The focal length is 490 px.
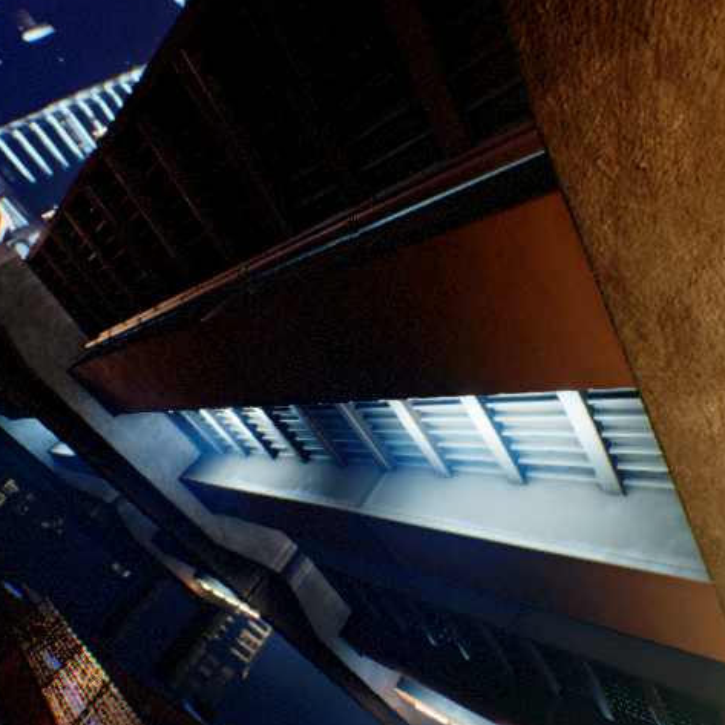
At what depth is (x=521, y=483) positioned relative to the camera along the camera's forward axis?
29.3 ft

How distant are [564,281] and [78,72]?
224ft

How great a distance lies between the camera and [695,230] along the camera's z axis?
9.23ft

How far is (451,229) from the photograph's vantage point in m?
4.77

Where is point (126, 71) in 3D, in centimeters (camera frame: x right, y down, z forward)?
(-2720, -3335, 5956)

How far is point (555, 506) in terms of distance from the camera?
8178 millimetres

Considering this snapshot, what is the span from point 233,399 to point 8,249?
434 inches

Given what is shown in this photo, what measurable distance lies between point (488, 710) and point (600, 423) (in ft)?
50.4

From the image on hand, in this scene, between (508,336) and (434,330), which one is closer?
(508,336)

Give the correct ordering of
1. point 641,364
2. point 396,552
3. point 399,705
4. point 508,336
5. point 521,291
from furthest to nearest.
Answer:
point 399,705
point 396,552
point 508,336
point 521,291
point 641,364

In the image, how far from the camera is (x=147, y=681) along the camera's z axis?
34.0 m

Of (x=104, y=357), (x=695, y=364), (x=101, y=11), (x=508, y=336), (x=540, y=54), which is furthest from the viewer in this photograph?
(x=101, y=11)

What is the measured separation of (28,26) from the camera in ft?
175

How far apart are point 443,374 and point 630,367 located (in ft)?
9.06

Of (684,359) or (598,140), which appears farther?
(684,359)

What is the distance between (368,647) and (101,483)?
28855mm

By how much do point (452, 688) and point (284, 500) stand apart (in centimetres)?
1121

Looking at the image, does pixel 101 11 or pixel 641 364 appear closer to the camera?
pixel 641 364

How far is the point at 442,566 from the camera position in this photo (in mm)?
10408

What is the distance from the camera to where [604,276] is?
3289mm

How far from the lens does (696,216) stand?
9.08 feet

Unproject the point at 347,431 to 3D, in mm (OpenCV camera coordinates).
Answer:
(-365, 1736, 11962)

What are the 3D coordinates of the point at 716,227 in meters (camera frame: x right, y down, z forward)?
(1.98, -0.74, 2.74)
